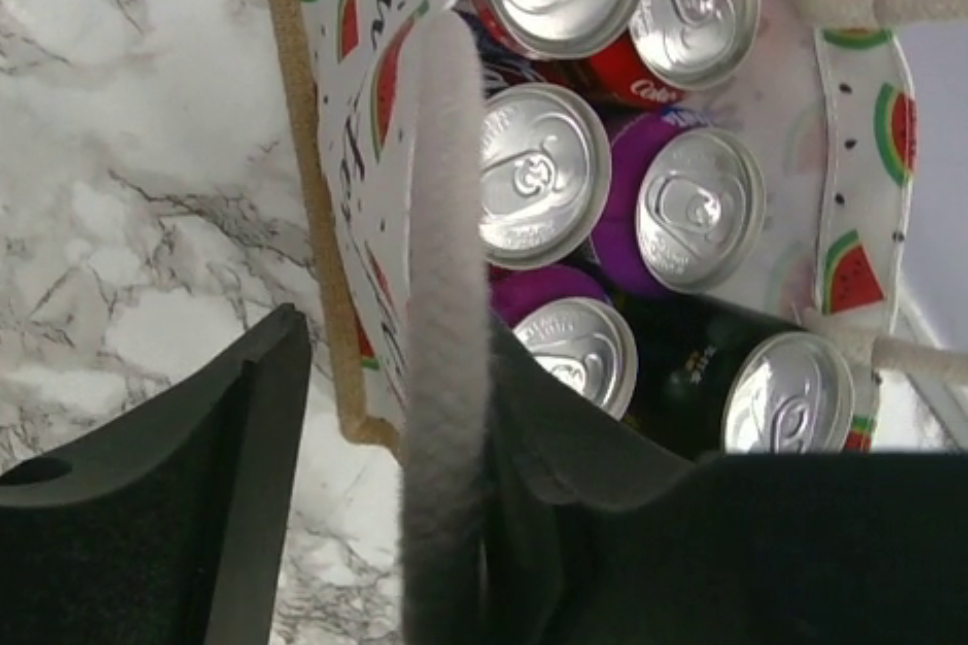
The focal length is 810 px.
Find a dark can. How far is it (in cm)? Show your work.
Location: (732, 378)
Edges: (639, 377), (853, 377)
Apparent size = 853 - 639 = 214 px
Actual size ≈ 6.6 cm
Distance from the camera = focal length × actual size / apparent size = 810 × 6.6 / 214 = 25.0 cm
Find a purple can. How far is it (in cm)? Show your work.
Location: (641, 137)
Edges: (619, 285), (662, 109)
Apparent size = √((662 - 619)² + (285 - 109)²) = 181 px
Actual size ≈ 5.8 cm
Distance from the camera = focal length × actual size / apparent size = 810 × 5.8 / 181 = 26.0 cm
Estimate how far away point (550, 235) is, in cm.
23.6
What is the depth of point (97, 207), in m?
0.295
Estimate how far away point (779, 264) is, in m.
0.286
